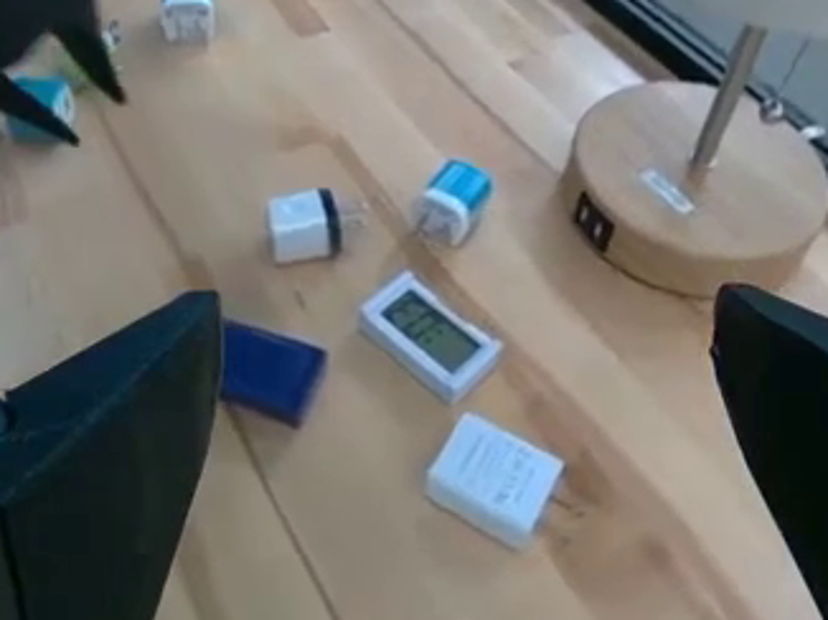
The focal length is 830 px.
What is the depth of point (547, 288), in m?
0.43
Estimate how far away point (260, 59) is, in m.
0.55
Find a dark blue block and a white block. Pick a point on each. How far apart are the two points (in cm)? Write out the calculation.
Dark blue block: pixel (270, 362), depth ≈ 37.1 cm
White block: pixel (491, 478), depth ≈ 33.3 cm
Difference in the image plane ≈ 10.3 cm
Depth difference = 37.1 - 33.3 = 3.8 cm
Straight-line distance = √(difference in the image plane² + depth difference²) = √(10.3² + 3.8²) = 11.0 cm
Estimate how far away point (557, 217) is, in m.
0.47
